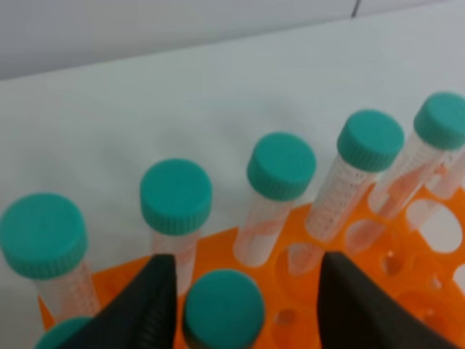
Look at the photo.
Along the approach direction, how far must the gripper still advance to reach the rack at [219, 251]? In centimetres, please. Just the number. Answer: 5.2
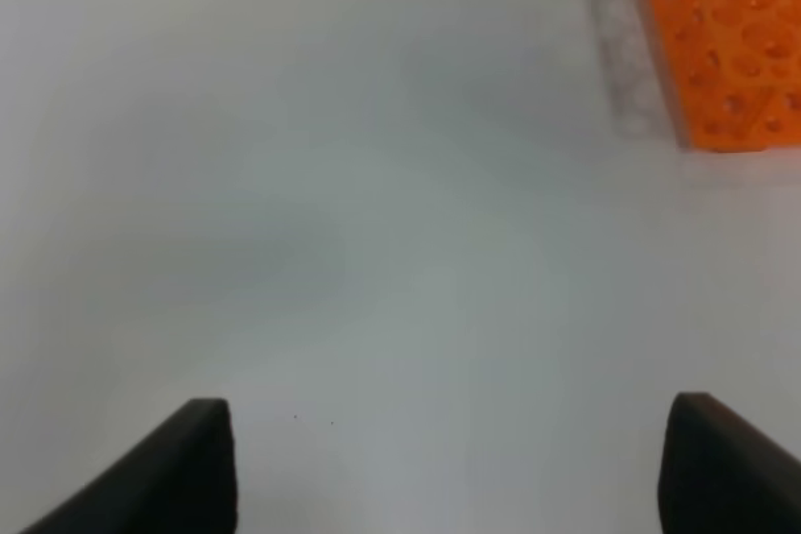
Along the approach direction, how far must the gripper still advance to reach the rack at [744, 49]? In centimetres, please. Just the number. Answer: 31.8
